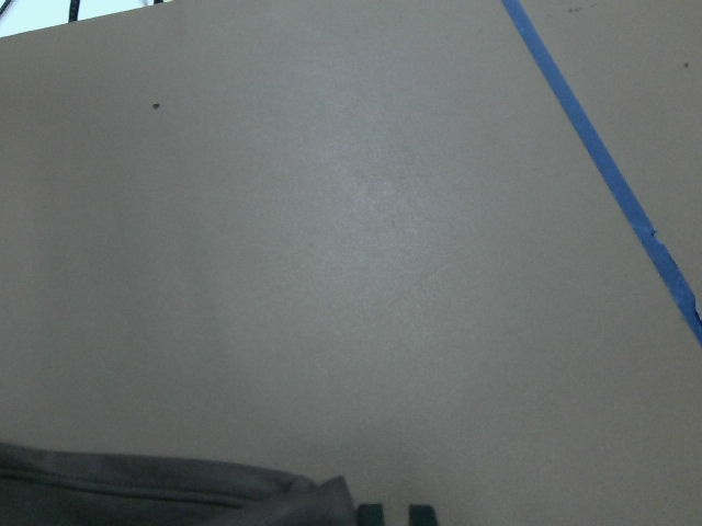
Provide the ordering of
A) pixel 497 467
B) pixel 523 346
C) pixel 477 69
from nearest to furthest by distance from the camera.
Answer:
pixel 497 467
pixel 523 346
pixel 477 69

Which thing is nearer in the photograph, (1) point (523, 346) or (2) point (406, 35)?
(1) point (523, 346)

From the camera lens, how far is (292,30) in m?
0.30

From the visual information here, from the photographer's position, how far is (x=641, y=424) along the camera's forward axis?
8.19 inches

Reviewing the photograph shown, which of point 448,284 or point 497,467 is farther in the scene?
point 448,284

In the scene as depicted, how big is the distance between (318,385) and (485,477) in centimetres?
7.6

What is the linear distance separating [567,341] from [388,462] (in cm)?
9.4

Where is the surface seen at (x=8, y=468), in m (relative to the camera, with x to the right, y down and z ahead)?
(-0.137, 0.083, 0.201)

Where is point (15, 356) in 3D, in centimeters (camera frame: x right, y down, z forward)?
(-14.7, 4.2, 22.0)

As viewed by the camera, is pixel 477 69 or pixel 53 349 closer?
pixel 53 349

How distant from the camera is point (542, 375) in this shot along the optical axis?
0.22m

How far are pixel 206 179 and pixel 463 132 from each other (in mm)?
136

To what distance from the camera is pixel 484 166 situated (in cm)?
26.0

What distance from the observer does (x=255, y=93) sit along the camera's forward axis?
0.919 ft

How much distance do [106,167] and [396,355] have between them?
0.574 ft

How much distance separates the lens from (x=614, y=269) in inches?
9.32

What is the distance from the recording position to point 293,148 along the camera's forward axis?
265 millimetres

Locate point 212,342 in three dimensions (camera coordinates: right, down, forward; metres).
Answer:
(-0.062, 0.036, 0.223)

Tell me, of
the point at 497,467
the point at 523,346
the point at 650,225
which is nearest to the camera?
the point at 497,467

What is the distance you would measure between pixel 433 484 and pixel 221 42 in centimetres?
26.0

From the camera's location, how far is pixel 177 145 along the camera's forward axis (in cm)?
26.6

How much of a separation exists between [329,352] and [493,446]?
77mm

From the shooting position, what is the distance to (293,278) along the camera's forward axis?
235 mm
